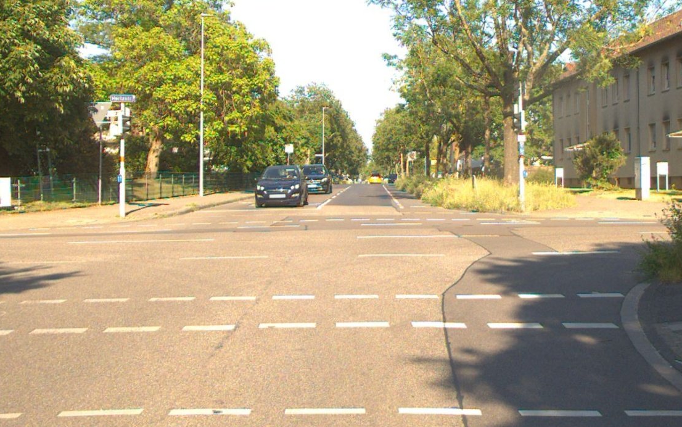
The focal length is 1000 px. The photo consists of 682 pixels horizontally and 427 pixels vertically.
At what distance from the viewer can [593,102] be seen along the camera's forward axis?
195 feet

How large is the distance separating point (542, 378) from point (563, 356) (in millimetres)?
830

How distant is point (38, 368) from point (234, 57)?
43.5 metres

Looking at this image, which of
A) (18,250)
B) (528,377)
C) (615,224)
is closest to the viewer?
(528,377)

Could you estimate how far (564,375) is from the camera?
7214 mm

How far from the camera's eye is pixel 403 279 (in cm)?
1272

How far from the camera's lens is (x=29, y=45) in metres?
27.9

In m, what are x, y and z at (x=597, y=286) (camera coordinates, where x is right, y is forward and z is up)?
(3.07, 11.84, -0.83)

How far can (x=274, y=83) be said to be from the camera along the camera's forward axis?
52465 millimetres

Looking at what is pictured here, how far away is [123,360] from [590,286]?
20.0 feet

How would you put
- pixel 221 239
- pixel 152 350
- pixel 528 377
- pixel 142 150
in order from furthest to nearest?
pixel 142 150, pixel 221 239, pixel 152 350, pixel 528 377

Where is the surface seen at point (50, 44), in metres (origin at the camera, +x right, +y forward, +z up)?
(-9.04, 31.36, 5.03)

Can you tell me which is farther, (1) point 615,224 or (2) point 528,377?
(1) point 615,224

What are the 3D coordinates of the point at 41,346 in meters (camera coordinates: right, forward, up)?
(-2.57, 8.83, -1.08)

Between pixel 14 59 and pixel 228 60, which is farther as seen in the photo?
pixel 228 60

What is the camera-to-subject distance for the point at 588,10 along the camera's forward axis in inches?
1524

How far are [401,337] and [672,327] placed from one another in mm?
2542

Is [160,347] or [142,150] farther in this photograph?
[142,150]

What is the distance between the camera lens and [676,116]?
46.8 m

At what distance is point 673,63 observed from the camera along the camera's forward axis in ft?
154

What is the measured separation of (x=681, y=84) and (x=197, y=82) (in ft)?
77.6

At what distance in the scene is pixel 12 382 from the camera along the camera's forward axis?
24.1 ft

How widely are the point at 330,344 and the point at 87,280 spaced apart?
609 centimetres
